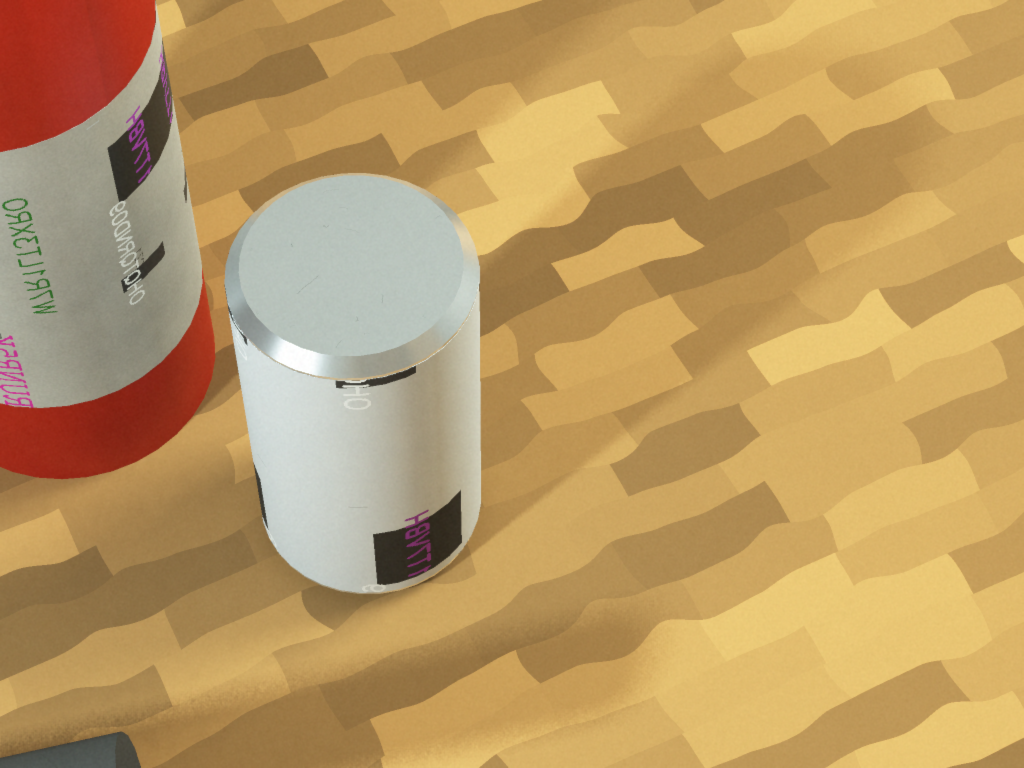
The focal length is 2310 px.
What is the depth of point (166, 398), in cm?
69.3
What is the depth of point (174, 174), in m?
0.64
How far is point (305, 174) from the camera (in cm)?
76.7
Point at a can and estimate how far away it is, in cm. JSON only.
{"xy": [360, 378], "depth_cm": 58.1}
